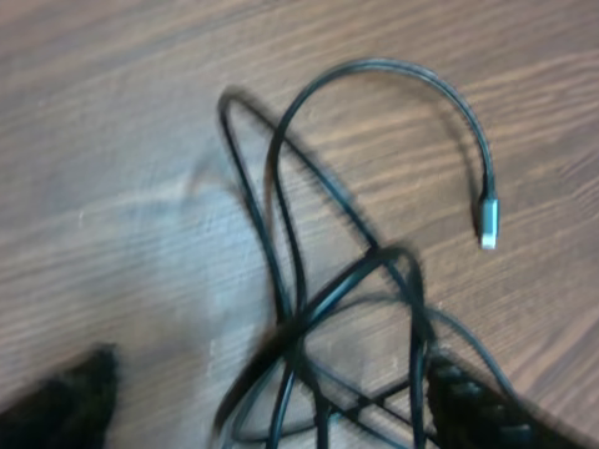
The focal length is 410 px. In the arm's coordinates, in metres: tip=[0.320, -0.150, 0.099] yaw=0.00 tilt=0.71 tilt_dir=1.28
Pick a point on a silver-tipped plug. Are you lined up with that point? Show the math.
Silver-tipped plug: at (486, 231)
Going straight down, the gripper lands at: (225, 340)
Error right in the image ≈ 0.153 m
Error up in the image ≈ 0.061 m
Image right, in the arm's axes = (cos(yaw), sin(yaw)) = (cos(0.00), sin(0.00)) = (1.000, 0.000)
Image up, in the arm's axes = (-sin(yaw), cos(yaw)) = (0.000, 1.000)
Move = error right × image right + error up × image up = 0.153 × (1.000, 0.000) + 0.061 × (0.000, 1.000) = (0.153, 0.061) m
Target = tip + move = (0.320, -0.150) + (0.153, 0.061) = (0.473, -0.089) m
Distance to move = √(0.153² + 0.061²) = 0.165 m
Lined up (within 0.02 m)? 0.165 ≥ 0.02, so no
